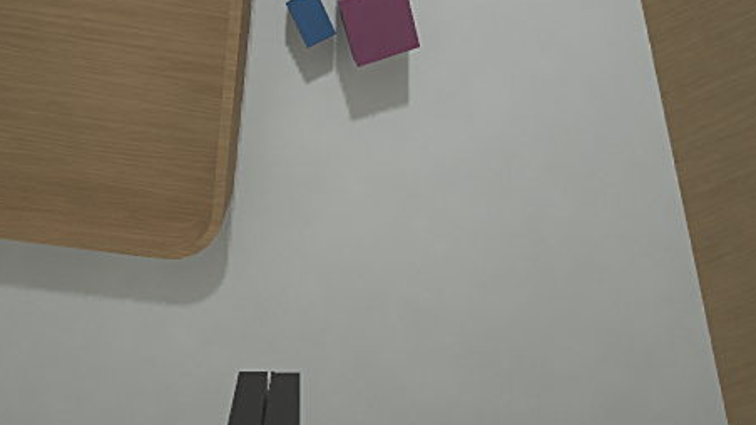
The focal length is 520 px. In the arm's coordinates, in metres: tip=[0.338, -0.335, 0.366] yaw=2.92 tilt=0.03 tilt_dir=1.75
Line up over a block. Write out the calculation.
Block: pixel (310, 17)
Going straight down, the gripper lands at: (299, 108)
Offset right in the picture ≈ 0.008 m
Offset up in the picture ≈ 0.065 m
Picture right, in the arm's axes = (cos(yaw), sin(yaw)) = (cos(2.92), sin(2.92)) = (-0.976, 0.220)
Picture up, in the arm's axes = (-sin(yaw), cos(yaw)) = (-0.220, -0.976)
Move = offset right · picture right + offset up · picture up = 0.008 · (-0.976, 0.220) + 0.065 · (-0.220, -0.976) = (-0.022, -0.062) m
Goal = tip + move = (0.338, -0.335) + (-0.022, -0.062) = (0.316, -0.397) m
Length of the move = √((-0.022)² + (-0.062)²) = 0.066 m
Lined up to begin with (within 0.02 m)? 0.066 ≥ 0.02, so no
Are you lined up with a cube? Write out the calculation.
Cube: pixel (378, 22)
Going straight down, the gripper lands at: (299, 108)
Offset right in the picture ≈ 0.051 m
Offset up in the picture ≈ 0.064 m
Picture right, in the arm's axes = (cos(yaw), sin(yaw)) = (cos(2.92), sin(2.92)) = (-0.976, 0.220)
Picture up, in the arm's axes = (-sin(yaw), cos(yaw)) = (-0.220, -0.976)
Move = offset right · picture right + offset up · picture up = 0.051 · (-0.976, 0.220) + 0.064 · (-0.220, -0.976) = (-0.064, -0.051) m
Goal = tip + move = (0.338, -0.335) + (-0.064, -0.051) = (0.274, -0.386) m
Length of the move = √((-0.064)² + (-0.051)²) = 0.082 m
Lined up (within 0.02 m)? 0.082 ≥ 0.02, so no
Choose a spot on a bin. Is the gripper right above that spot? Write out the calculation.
Bin: pixel (47, 4)
Going straight down, the gripper lands at: (299, 108)
Offset right in the picture ≈ -0.170 m
Offset up in the picture ≈ 0.071 m
Picture right, in the arm's axes = (cos(yaw), sin(yaw)) = (cos(2.92), sin(2.92)) = (-0.976, 0.220)
Picture up, in the arm's axes = (-sin(yaw), cos(yaw)) = (-0.220, -0.976)
Move = offset right · picture right + offset up · picture up = -0.170 · (-0.976, 0.220) + 0.071 · (-0.220, -0.976) = (0.150, -0.107) m
Goal = tip + move = (0.338, -0.335) + (0.150, -0.107) = (0.488, -0.442) m
Length of the move = √(0.150² + (-0.107)²) = 0.184 m
Lined up (within 0.02 m)? 0.184 ≥ 0.02, so no
